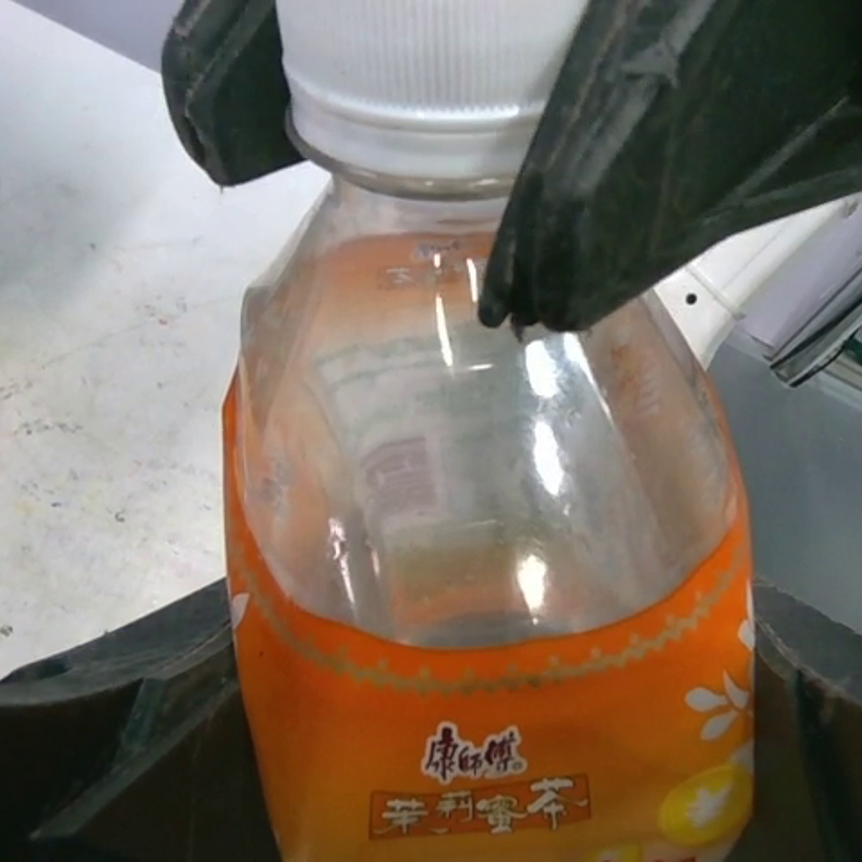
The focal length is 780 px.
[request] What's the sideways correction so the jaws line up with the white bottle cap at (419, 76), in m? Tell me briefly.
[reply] 0.005 m to the left, approximately.
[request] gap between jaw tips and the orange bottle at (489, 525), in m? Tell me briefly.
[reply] My estimate: 0.075 m.
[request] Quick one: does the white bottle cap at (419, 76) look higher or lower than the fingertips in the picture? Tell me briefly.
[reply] The white bottle cap at (419, 76) is higher in the picture.
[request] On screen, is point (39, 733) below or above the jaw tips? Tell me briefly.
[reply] In the photo, point (39, 733) is below the jaw tips.
